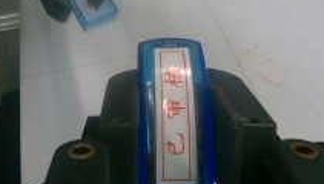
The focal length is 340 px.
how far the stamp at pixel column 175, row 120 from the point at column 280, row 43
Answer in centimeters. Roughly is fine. 27 cm
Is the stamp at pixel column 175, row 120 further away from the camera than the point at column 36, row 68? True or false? false
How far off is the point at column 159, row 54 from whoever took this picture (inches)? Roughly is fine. Maybe 4 in.
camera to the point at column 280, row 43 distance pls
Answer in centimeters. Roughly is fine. 33 cm, roughly.
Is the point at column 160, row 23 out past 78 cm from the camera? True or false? false
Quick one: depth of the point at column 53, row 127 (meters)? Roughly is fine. 0.27 m, roughly.
